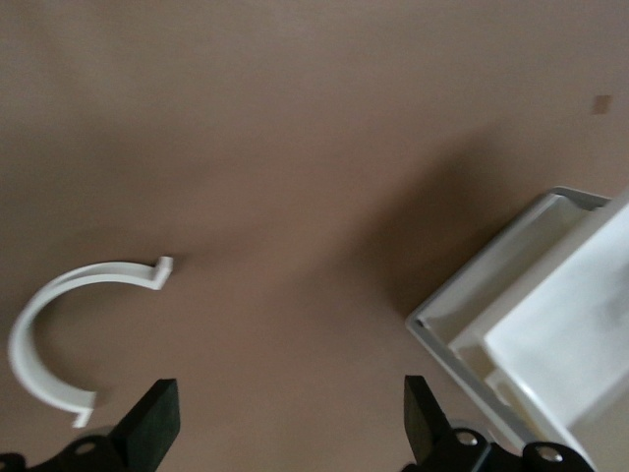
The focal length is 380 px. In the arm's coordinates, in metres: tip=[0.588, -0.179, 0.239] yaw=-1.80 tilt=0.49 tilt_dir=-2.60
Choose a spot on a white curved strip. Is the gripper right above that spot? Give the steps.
White curved strip: at (31, 373)
Going straight down, the gripper lands at: (219, 208)
Gap right in the picture ≈ -0.192 m
Gap up in the picture ≈ -0.129 m
Picture right, in the arm's axes = (cos(yaw), sin(yaw)) = (cos(-1.80), sin(-1.80)) = (-0.227, -0.974)
Picture up, in the arm's axes = (-sin(yaw), cos(yaw)) = (0.974, -0.227)
Move = gap right × picture right + gap up × picture up = -0.192 × (-0.227, -0.974) + (-0.129) × (0.974, -0.227) = (-0.082, 0.216) m
Target = tip + move = (0.588, -0.179) + (-0.082, 0.216) = (0.506, 0.037) m
Distance to move = √((-0.082)² + 0.216²) = 0.231 m
Lined up (within 0.02 m)? 0.231 ≥ 0.02, so no
